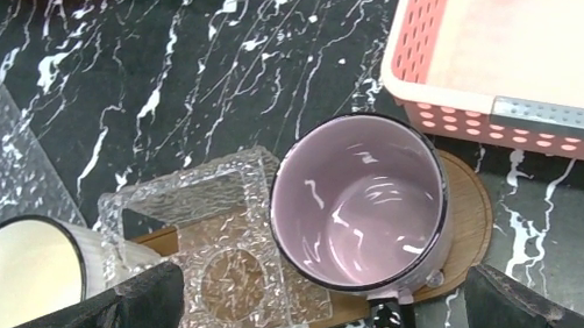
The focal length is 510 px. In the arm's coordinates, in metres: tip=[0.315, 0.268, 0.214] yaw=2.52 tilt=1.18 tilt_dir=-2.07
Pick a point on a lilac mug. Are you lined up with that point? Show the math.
Lilac mug: at (362, 225)
Spot straight below the gripper: (385, 308)
Offset right in the image ≈ -0.027 m
Offset up in the image ≈ 0.062 m
Image right, in the arm's axes = (cos(yaw), sin(yaw)) = (cos(2.52), sin(2.52)) = (-0.813, 0.582)
Image up, in the arm's axes = (-sin(yaw), cos(yaw)) = (-0.582, -0.813)
Move = offset right × image right + offset up × image up = -0.027 × (-0.813, 0.582) + 0.062 × (-0.582, -0.813) = (-0.014, -0.066) m
Goal = tip + move = (0.315, 0.268) + (-0.014, -0.066) = (0.301, 0.202) m
Length of the move = √((-0.014)² + (-0.066)²) = 0.067 m
Lined up (within 0.02 m)? 0.067 ≥ 0.02, so no
